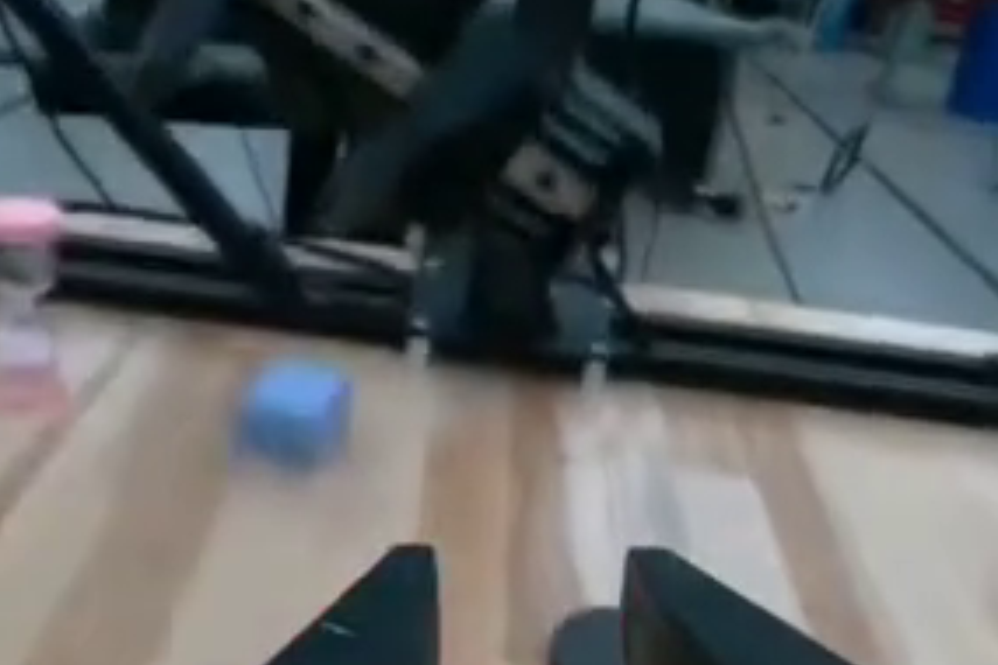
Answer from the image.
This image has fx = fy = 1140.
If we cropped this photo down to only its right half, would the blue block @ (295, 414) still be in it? No.
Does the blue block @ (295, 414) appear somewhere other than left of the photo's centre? No.
